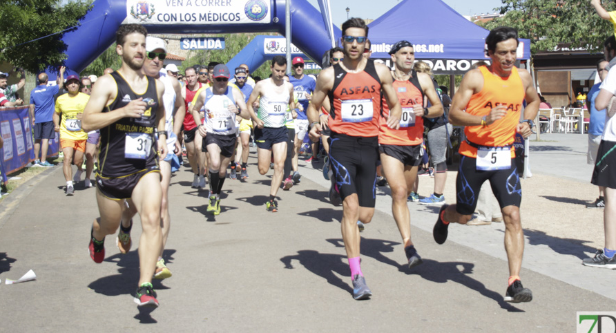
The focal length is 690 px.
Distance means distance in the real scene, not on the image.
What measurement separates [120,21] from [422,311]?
1748 centimetres

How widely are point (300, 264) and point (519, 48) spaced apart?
766 cm

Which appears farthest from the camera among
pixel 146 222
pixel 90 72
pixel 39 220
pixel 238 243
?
pixel 90 72

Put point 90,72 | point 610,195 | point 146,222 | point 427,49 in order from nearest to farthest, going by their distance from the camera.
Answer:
point 146,222 < point 610,195 < point 427,49 < point 90,72

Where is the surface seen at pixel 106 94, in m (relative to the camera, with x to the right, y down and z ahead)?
(-1.45, -0.52, 4.93)

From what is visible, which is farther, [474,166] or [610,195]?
[610,195]

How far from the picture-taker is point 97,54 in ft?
68.1

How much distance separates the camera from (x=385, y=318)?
15.9 ft

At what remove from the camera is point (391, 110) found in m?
5.86

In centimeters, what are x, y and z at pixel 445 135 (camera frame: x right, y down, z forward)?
(209, -48, 1049)

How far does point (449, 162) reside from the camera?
15.3 meters

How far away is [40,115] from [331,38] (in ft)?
23.3

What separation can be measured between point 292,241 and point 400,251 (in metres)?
1.22

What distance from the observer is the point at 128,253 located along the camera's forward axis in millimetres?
7155

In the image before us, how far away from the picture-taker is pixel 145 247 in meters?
4.77

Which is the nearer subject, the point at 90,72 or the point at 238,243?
the point at 238,243

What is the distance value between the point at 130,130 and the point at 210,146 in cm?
457

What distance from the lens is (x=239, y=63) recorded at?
1295 inches

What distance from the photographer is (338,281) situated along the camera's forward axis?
590 cm

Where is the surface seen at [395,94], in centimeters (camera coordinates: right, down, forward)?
(75, -61, 588)

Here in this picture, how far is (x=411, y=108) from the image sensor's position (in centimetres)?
714

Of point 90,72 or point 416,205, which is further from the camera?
point 90,72

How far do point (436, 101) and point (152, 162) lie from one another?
3376 mm
